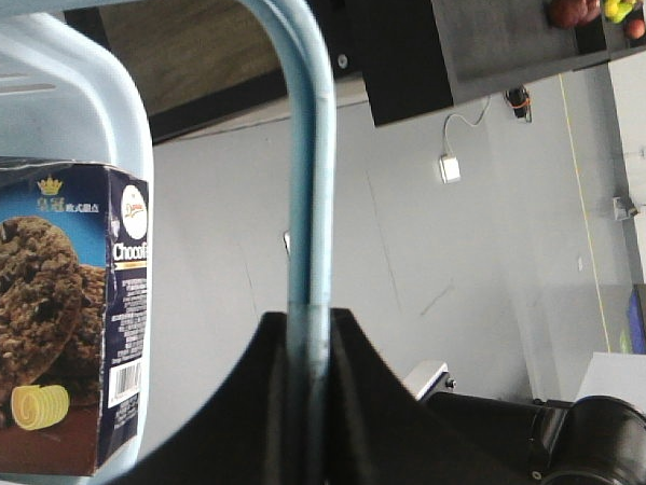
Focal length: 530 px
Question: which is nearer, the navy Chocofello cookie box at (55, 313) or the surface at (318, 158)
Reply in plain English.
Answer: The closer one is the surface at (318, 158).

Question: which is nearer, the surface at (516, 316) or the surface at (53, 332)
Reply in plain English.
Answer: The closer one is the surface at (53, 332).

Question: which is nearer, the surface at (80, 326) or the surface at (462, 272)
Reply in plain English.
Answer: The closer one is the surface at (80, 326).

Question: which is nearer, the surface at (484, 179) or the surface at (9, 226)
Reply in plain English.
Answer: The closer one is the surface at (9, 226).

